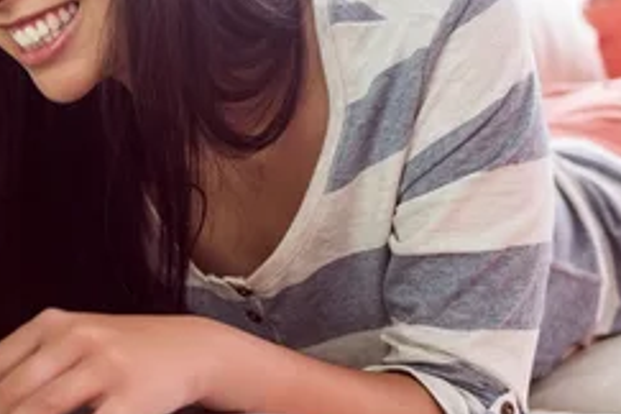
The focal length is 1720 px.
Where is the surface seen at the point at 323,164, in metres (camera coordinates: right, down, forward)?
(0.01, -0.03, 1.15)

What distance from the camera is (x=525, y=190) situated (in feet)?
3.74

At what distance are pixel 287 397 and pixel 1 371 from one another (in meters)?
0.21

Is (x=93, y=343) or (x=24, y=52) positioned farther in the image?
(x=24, y=52)

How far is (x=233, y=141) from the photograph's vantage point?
1167 mm

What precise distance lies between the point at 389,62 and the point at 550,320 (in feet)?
1.24

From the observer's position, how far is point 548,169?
46.3 inches

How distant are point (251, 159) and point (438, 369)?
0.22 meters

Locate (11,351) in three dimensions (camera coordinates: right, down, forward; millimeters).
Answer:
(-149, 72, 849)

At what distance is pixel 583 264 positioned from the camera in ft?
4.93

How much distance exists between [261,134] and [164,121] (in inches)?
2.9

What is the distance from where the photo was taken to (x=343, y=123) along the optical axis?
3.78ft

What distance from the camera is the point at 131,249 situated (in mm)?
1231

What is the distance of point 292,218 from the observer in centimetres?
123

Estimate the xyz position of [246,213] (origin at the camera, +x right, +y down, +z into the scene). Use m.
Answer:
(-0.05, 0.00, 1.24)

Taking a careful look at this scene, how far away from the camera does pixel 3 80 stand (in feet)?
4.03

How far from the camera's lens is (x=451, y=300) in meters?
1.11

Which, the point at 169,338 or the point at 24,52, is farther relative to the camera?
the point at 24,52

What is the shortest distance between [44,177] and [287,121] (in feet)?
0.64

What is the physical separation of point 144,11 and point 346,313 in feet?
0.86
